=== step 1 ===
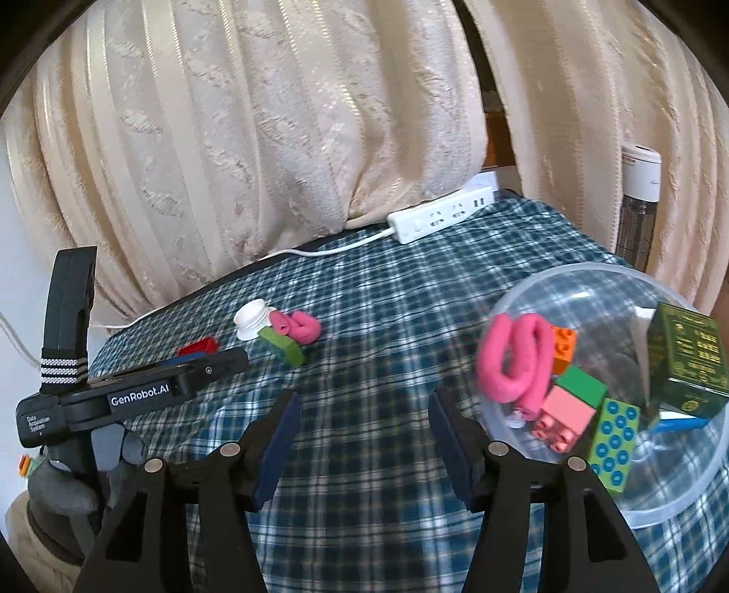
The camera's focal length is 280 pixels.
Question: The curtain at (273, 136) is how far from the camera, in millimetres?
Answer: 321 mm

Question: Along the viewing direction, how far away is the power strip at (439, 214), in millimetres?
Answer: 397 mm

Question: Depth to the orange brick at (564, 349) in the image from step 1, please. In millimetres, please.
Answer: 167 mm

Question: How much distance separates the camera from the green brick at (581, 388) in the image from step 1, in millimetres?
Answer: 129 mm

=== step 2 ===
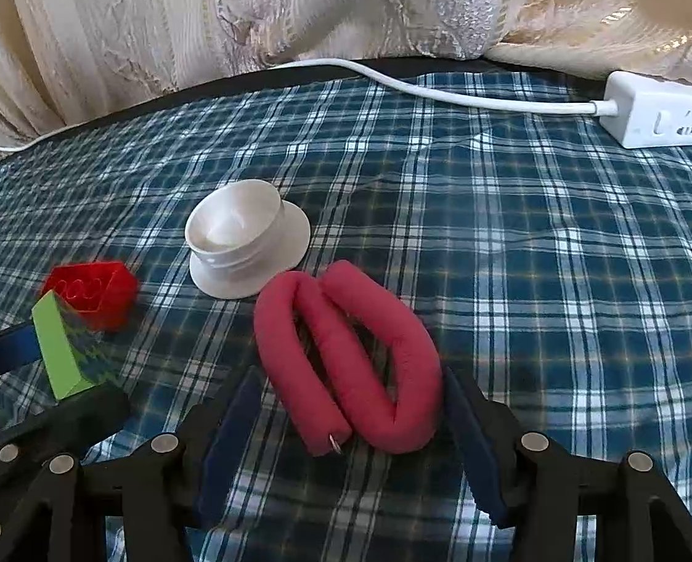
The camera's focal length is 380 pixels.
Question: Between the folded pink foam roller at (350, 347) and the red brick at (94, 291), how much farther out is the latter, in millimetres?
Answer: 42 mm

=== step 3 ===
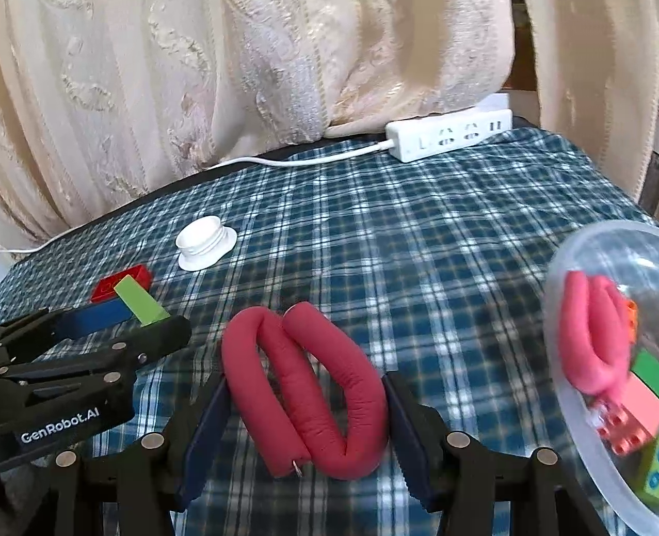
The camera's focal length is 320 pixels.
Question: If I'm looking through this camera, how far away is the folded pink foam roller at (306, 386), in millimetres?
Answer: 112 mm

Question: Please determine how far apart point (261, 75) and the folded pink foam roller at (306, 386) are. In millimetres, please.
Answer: 356 mm

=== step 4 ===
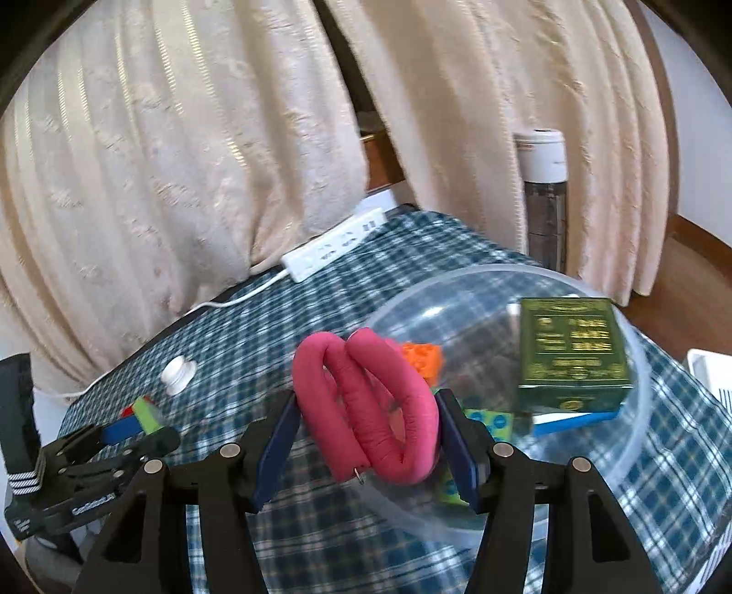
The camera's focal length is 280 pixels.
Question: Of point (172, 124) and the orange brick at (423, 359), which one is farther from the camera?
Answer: point (172, 124)

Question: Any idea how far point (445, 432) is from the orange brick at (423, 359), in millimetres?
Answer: 111 mm

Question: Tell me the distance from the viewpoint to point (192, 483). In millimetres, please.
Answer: 62 mm

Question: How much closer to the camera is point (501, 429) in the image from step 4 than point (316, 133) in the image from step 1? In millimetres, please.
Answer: 198 mm

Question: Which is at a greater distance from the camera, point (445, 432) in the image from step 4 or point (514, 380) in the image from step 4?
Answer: point (514, 380) in the image from step 4

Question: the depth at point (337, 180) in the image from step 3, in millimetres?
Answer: 350 mm

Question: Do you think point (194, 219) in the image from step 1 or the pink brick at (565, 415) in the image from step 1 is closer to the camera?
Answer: the pink brick at (565, 415) in the image from step 1

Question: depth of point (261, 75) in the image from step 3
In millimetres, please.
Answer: 327 mm

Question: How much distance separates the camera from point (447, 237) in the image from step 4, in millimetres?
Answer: 382 mm

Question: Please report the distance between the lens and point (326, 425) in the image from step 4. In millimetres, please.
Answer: 103 mm

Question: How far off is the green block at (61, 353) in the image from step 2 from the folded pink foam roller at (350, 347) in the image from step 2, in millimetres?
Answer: 106 mm

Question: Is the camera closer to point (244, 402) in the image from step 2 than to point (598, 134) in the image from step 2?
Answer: yes

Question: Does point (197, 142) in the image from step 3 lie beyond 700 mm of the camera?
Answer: no

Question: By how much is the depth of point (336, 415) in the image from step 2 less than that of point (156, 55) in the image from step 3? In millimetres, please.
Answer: 218 mm

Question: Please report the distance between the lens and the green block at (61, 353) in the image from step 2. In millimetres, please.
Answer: 107 mm

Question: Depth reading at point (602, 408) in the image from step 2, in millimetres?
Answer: 109 mm

